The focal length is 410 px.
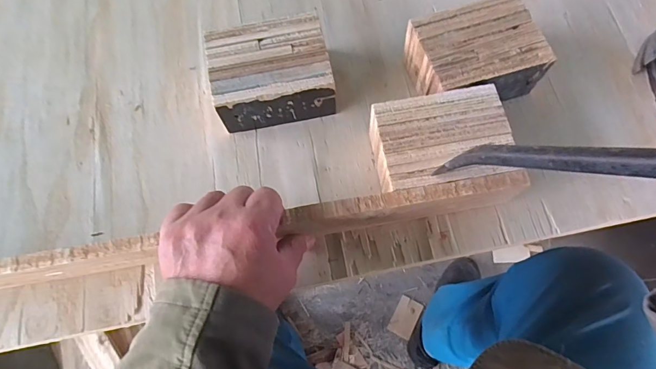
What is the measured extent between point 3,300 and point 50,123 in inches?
7.72

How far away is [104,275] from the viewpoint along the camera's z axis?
1.349 ft

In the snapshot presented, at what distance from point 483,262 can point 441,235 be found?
702 millimetres

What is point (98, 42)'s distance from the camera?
51.1 cm

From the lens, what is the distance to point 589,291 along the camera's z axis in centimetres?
49.4

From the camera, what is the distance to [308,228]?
13.85 inches

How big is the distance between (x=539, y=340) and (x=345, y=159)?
12.04 inches

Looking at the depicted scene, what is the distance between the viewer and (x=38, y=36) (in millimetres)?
515

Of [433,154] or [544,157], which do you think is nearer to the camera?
[544,157]

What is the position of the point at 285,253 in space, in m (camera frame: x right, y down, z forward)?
(-0.036, 0.059, 0.348)

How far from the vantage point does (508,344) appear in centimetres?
45.4

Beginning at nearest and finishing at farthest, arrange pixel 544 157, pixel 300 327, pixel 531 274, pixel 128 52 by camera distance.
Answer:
pixel 544 157 < pixel 128 52 < pixel 531 274 < pixel 300 327

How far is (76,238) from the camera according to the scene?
1.389ft

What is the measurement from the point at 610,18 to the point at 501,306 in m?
0.400

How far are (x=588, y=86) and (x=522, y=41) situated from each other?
115mm

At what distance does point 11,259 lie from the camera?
1.167ft

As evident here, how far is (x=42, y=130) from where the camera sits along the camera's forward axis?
0.473m

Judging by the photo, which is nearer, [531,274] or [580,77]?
[580,77]

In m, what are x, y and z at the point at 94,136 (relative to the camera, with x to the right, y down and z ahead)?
(-0.262, -0.054, 0.466)

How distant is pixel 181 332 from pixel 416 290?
32.09 inches

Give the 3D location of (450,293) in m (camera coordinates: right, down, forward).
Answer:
(0.264, 0.235, 0.856)

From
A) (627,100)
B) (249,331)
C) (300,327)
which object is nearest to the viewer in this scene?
(249,331)
